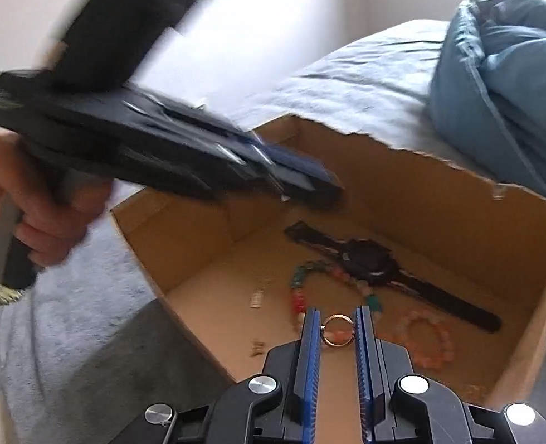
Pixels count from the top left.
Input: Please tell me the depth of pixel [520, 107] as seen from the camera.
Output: approx. 13.1 in
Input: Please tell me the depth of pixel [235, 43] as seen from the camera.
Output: approx. 57.0 in
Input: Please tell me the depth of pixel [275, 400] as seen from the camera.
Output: approx. 3.0 in
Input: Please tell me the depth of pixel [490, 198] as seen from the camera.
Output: approx. 8.9 in
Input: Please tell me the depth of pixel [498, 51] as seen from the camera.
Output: approx. 16.2 in
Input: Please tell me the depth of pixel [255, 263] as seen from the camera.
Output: approx. 13.7 in
